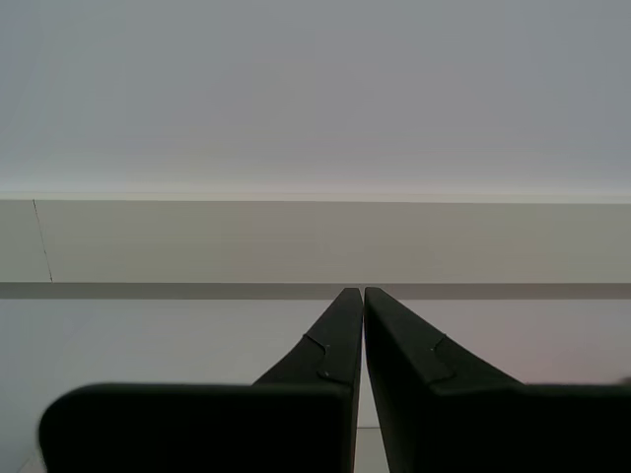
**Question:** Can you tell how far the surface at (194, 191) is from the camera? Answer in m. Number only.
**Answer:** 0.426

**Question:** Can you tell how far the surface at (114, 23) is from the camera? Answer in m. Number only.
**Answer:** 0.364

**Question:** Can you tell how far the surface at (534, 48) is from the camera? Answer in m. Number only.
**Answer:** 0.377

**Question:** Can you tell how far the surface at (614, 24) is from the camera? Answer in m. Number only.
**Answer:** 0.370

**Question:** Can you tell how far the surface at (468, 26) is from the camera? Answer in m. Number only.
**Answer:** 0.369

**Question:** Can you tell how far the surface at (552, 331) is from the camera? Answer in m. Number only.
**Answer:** 0.480

